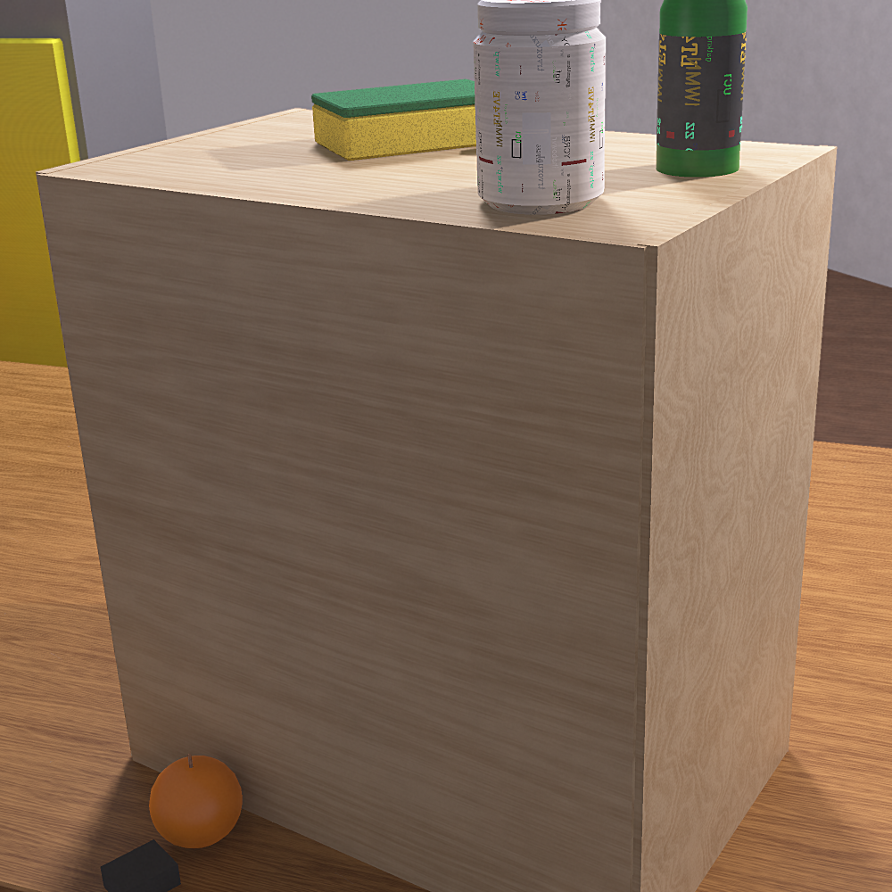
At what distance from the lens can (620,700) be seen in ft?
2.303

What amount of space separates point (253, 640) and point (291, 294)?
0.825 ft

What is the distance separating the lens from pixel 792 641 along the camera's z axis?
0.922m

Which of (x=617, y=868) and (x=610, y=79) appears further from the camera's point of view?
(x=610, y=79)

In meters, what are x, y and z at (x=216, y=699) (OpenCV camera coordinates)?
(-0.159, 0.176, 0.903)

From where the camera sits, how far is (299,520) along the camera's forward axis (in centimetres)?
79.2

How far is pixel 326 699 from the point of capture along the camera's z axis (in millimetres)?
838

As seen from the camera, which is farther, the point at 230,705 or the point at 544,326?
the point at 230,705

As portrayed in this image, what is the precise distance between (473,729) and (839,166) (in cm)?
452.7

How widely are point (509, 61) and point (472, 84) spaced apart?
0.802 feet

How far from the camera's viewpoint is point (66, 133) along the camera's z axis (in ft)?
6.111

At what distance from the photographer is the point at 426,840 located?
2.730 ft

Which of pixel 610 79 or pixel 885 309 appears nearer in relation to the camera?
pixel 885 309

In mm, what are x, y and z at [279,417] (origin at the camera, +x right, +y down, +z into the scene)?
(-98, -17, 769)

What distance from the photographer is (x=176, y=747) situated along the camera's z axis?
3.120 ft

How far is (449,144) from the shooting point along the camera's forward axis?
0.831m

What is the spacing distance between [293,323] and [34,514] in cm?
75.6

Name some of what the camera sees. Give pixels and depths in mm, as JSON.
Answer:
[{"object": "jar", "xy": [540, 104], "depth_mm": 637}, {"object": "block", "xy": [142, 871], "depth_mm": 852}]
